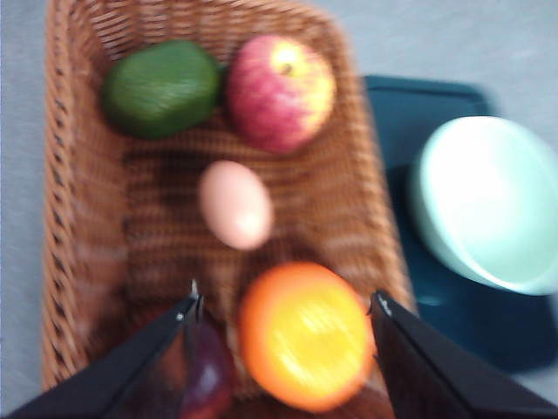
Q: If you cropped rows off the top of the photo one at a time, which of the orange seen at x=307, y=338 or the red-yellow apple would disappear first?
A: the red-yellow apple
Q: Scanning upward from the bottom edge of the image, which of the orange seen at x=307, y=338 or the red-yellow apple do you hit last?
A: the red-yellow apple
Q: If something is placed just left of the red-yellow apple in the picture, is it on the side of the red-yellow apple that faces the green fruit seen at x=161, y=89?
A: yes
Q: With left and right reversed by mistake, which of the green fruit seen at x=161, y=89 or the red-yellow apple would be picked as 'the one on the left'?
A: the red-yellow apple
